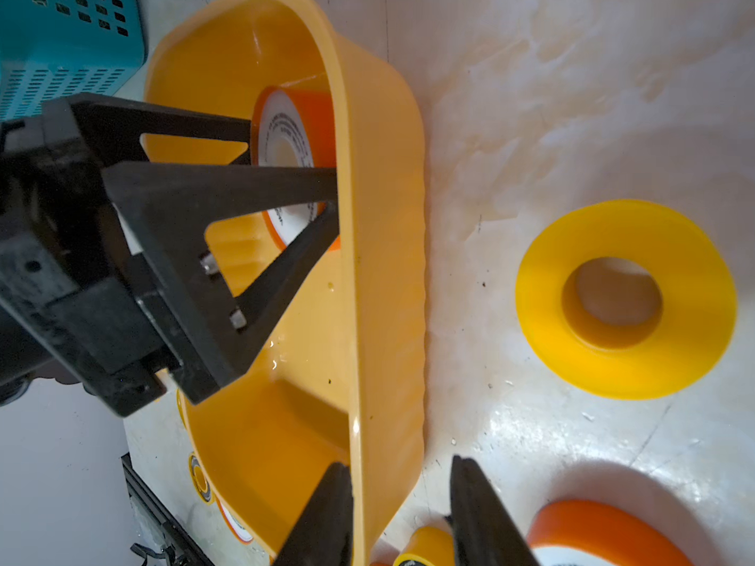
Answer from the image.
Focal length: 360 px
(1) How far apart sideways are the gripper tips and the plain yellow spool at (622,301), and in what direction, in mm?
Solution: Probably 78 mm to the right.
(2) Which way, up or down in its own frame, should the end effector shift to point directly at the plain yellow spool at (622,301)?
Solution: Move the gripper up.
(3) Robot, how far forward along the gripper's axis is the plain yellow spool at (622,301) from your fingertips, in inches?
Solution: Close to 2.0 in.
